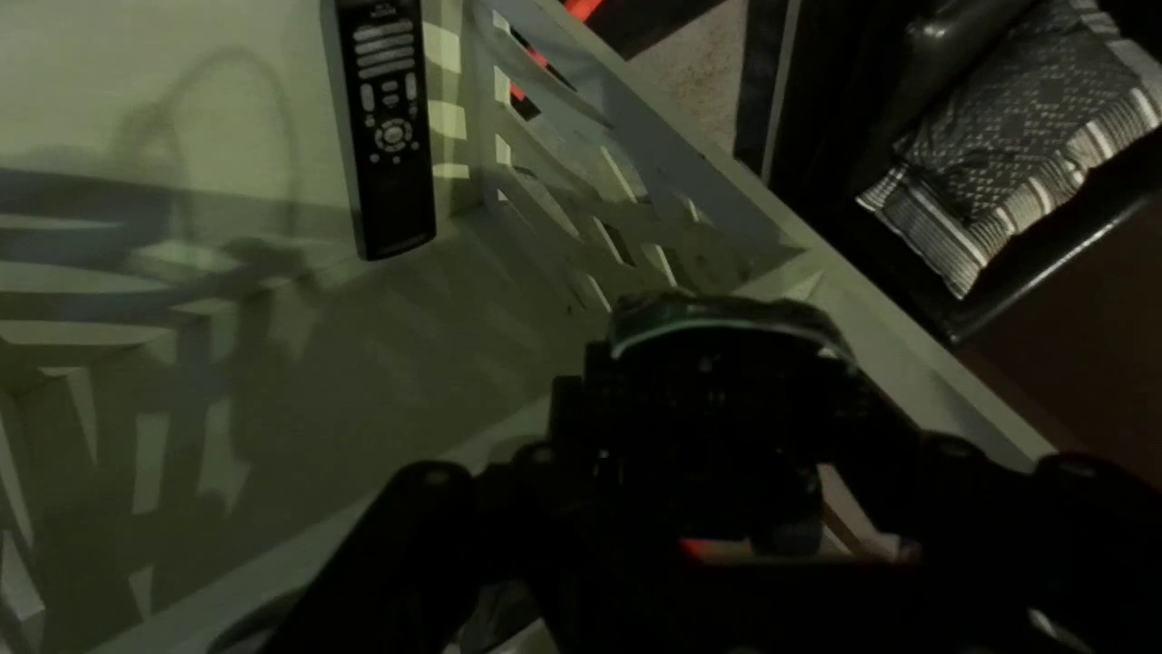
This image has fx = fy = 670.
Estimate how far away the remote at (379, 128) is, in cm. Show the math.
Real size ≈ 5.7 cm
Endpoints: (349, 130), (428, 125)
Size in pixels = sqrt((428 - 349)^2 + (130 - 125)^2) = 79 px
Depth = focal length * real size / size in pixels = 670 * 5.7 / 79 = 48.3 cm
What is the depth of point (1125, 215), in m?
1.41
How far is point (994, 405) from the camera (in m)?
0.25
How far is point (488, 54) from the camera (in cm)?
45.6
